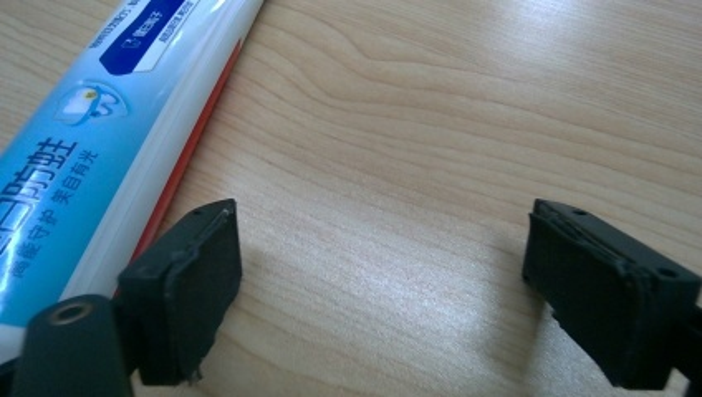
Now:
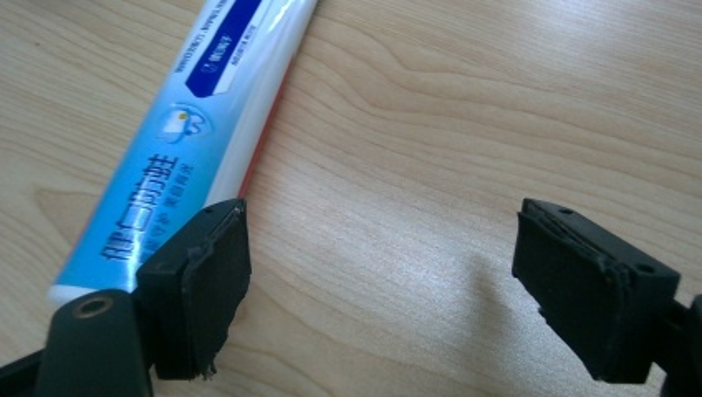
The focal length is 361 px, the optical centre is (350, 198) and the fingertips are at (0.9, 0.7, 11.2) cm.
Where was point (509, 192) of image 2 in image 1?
[480, 188]
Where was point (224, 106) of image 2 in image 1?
[145, 86]
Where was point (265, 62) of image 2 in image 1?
[204, 43]
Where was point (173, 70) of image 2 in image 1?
[87, 46]
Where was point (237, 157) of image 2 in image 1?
[162, 147]
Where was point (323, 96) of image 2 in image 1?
[274, 86]
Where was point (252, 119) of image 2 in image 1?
[184, 105]
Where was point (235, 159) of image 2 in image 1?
[160, 149]
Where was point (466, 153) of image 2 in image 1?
[432, 146]
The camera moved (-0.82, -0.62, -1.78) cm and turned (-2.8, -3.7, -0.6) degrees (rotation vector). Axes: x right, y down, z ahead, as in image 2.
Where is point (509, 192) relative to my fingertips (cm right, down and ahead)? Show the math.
Same point in image 1: (480, 188)
Lens distortion: small
Corrected for the turn = (480, 188) rotated by (2.8, 3.7, 0.6) degrees = (508, 171)
Disparity in y = 171 - 192 = -21 px
Pixels from centre = 171 - 198 = -27 px
Depth = (focal length * move down - pixels from centre * move ahead) / disparity = (361 * (-0.62) - (-27) * (-1.78)) / (-21) = (-223.82 - 48.06) / (-21) = -271.88 / (-21) = 12.9 cm
Right of the camera = (x - centre x) * depth / focal length = (509 - 350) * 12.9 / 361 = 5.7 cm
Down from the camera = (y - centre y) * depth / focal length = (192 - 198) * 12.9 / 361 = -0.2 cm
From the fingertips = (right, down, depth) - fingertips = (5.7, -0.2, 12.9) - (0.9, 0.7, 11.2) = (4.8, -0.9, 1.7) cm
Would closing now pinch that exact spot? no
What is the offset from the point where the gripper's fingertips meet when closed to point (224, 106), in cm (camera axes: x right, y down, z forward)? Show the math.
Same point in image 1: (145, 86)
Lens distortion: small
Corrected for the turn = (145, 86) rotated by (2.8, 3.7, 0.6) degrees = (173, 68)
Disparity in x = 173 - 224 = -51 px
Pixels from centre = 173 - 350 = -177 px
Depth = (focal length * move right - pixels from centre * move ahead) / disparity = (361 * (-0.82) - (-177) * (-1.78)) / (-51) = (-296.02 - 315.06) / (-51) = -611.08 / (-51) = 12.0 cm
Right of the camera = (x - centre x) * depth / focal length = (224 - 350) * 12.0 / 361 = -4.2 cm
Down from the camera = (y - centre y) * depth / focal length = (106 - 198) * 12.0 / 361 = -3.1 cm
From the fingertips = (right, down, depth) - fingertips = (-4.2, -3.1, 12.0) - (0.9, 0.7, 11.2) = (-5.1, -3.8, 0.8) cm
Would closing now pinch that exact spot? no
